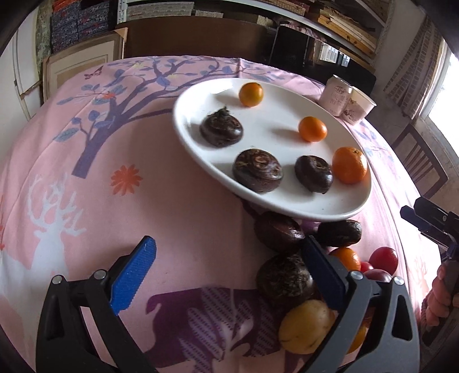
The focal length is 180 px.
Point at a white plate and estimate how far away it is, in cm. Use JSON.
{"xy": [270, 124], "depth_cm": 22.5}
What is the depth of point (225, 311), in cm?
10.0
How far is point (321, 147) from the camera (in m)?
0.222
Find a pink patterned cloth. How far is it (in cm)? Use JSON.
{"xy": [99, 172], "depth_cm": 14.0}
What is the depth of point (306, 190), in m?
0.164
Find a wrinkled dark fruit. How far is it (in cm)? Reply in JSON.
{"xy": [257, 169], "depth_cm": 13.5}
